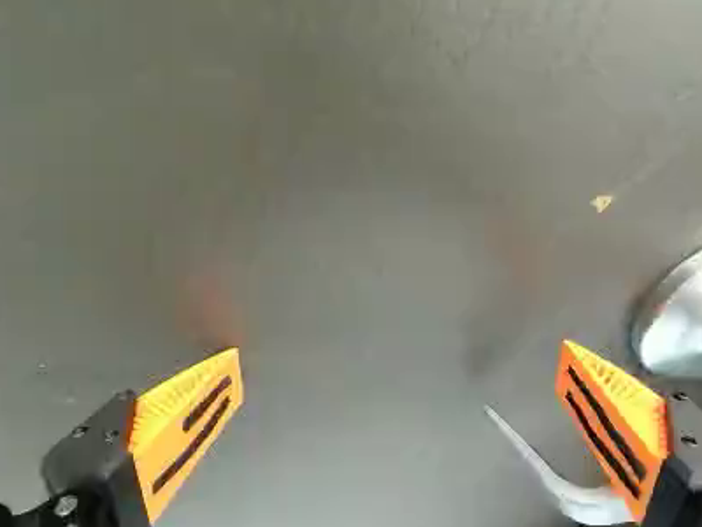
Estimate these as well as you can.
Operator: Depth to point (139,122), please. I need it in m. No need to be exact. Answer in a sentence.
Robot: The camera is separated from point (139,122) by 0.13 m.
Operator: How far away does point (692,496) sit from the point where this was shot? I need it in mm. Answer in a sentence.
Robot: Point (692,496) is at a depth of 99 mm.
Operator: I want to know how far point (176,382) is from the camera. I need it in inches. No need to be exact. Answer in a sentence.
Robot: Measured from the camera, point (176,382) is 6 in away.
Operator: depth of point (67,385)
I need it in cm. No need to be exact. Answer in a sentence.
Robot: In this image, the depth of point (67,385) is roughly 18 cm.
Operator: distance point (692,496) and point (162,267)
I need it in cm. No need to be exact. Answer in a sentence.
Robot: From point (692,496) to point (162,267) it is 17 cm.
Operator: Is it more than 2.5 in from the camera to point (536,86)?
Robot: yes
